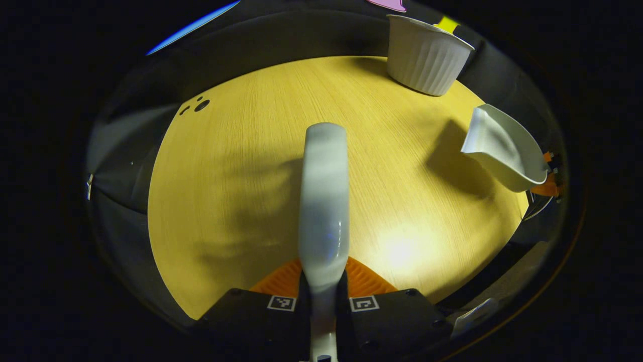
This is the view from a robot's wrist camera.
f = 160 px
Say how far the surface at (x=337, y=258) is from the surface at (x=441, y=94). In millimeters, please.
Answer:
478mm
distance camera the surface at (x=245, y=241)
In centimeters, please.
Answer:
18.3cm
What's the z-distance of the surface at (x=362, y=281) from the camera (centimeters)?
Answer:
9.1cm
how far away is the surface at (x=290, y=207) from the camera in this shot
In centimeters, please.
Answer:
19.9cm
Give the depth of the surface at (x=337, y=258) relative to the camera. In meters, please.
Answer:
0.098m
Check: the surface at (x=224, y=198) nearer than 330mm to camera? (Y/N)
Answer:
Y
